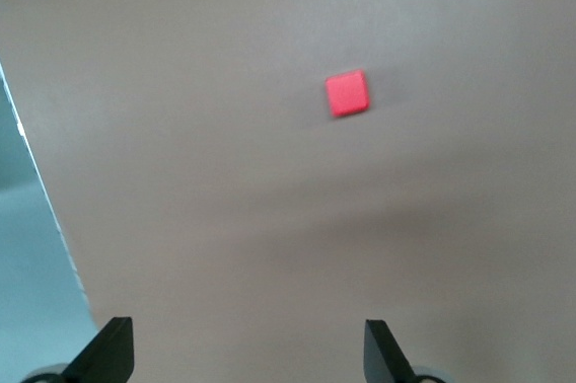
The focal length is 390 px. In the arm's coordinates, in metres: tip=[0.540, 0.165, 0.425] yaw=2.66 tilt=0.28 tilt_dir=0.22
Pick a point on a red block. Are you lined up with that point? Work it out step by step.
Red block: at (347, 89)
Spot straight below the gripper: (332, 143)
Offset right in the picture ≈ 0.022 m
Offset up in the picture ≈ 0.078 m
Picture right, in the arm's axes = (cos(yaw), sin(yaw)) = (cos(2.66), sin(2.66)) = (-0.886, 0.463)
Picture up, in the arm's axes = (-sin(yaw), cos(yaw)) = (-0.463, -0.886)
Move = offset right × picture right + offset up × picture up = 0.022 × (-0.886, 0.463) + 0.078 × (-0.463, -0.886) = (-0.056, -0.059) m
New position = tip + move = (0.540, 0.165) + (-0.056, -0.059) = (0.484, 0.106) m
Distance to move = √((-0.056)² + (-0.059)²) = 0.081 m
Lined up (within 0.02 m)? 0.081 ≥ 0.02, so no
